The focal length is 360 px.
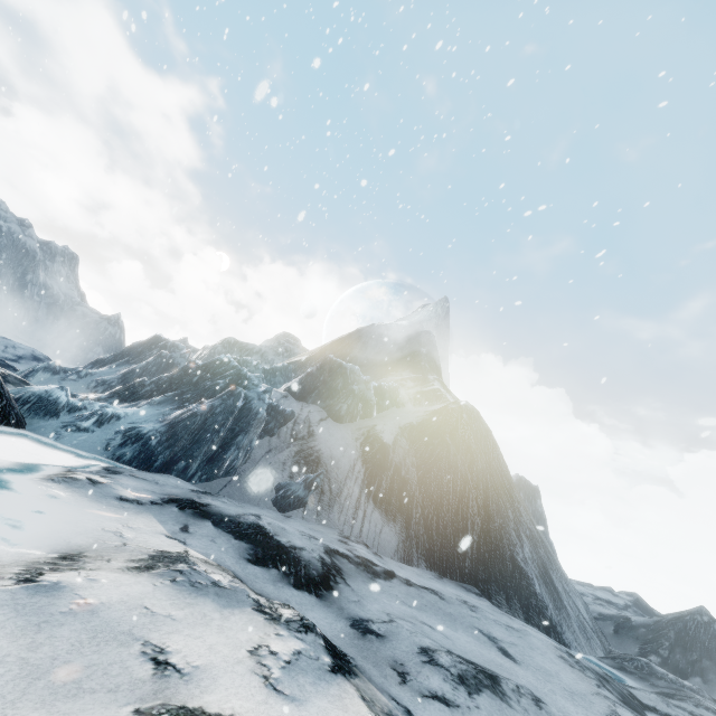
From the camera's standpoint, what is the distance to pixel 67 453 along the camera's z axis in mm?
11211

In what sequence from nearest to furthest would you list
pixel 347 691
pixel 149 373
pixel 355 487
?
pixel 347 691 → pixel 355 487 → pixel 149 373

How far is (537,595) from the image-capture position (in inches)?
624

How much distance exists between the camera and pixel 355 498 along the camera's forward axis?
1634 cm

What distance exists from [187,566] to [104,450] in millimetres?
9885

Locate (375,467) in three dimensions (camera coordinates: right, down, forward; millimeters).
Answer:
(907, 5703, 18719)

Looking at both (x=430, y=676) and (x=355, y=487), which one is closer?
(x=430, y=676)

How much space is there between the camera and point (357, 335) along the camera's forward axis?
1820 inches

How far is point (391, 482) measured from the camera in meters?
18.2

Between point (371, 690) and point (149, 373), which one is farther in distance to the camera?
point (149, 373)

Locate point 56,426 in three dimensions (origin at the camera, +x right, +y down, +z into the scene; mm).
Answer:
(-10073, 2299, 11961)

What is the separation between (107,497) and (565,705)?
32.7 feet

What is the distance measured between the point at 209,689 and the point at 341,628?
3.97 m

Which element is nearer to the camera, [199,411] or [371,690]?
[371,690]

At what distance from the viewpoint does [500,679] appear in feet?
20.3

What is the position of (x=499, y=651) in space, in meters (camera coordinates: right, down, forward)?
(3.37, 6.99, 8.52)

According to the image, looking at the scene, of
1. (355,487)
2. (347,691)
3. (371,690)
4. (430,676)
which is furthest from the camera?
(355,487)

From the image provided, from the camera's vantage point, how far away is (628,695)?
33.4ft

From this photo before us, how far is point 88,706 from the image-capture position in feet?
7.48

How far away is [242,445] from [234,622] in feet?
41.9

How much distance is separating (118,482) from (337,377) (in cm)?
1689

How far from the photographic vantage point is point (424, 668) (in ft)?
17.7

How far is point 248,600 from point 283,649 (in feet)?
3.59
